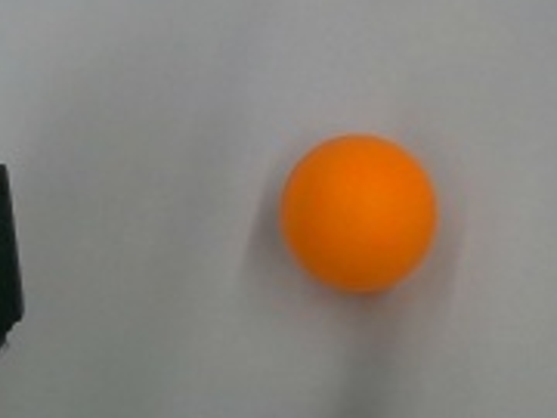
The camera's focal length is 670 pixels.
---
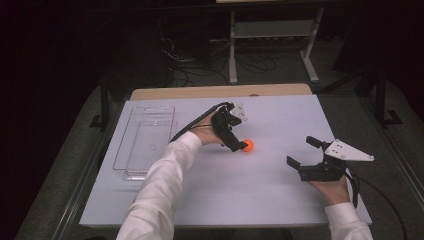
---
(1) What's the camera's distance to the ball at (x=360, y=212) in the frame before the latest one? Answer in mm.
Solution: Its depth is about 160 mm.
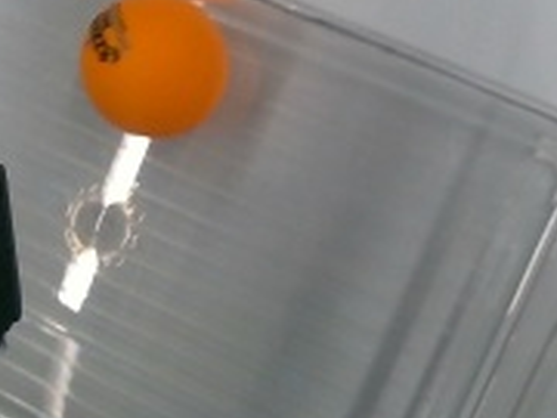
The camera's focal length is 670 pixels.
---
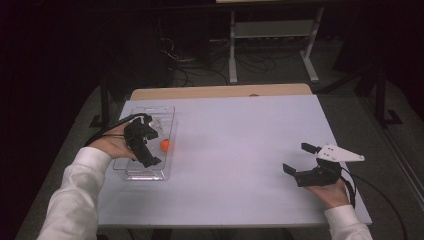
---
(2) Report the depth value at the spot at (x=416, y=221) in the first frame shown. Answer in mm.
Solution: I'd say 163 mm.
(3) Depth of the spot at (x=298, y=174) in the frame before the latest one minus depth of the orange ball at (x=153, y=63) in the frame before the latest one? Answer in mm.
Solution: It's 40 mm deeper.
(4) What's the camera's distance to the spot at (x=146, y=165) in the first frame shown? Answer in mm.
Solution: 213 mm from the camera.
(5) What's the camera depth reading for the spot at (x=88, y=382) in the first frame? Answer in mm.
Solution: I'd estimate 198 mm.
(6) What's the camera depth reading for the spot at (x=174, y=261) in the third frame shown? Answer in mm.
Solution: Roughly 221 mm from the viewpoint.
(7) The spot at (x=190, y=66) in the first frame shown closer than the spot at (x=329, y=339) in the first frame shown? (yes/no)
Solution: no
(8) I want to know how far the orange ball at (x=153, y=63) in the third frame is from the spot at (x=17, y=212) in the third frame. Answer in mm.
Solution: Looks like 92 mm.
